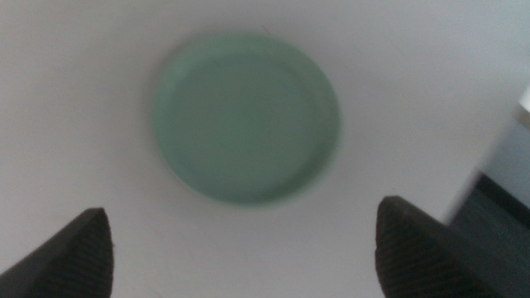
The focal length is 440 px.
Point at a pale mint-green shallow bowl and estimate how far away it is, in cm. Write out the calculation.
Position in the image: (247, 119)
Endpoints: (153, 103), (337, 134)
Size in the image = √((337 - 153)² + (134 - 103)²) = 187 px
Physical size ≈ 19.4 cm
Depth = focal length × physical size / size in the image = 440 × 19.4 / 187 = 45.6 cm
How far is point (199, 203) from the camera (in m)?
0.419
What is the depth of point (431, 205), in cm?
42.9
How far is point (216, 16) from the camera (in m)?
0.543
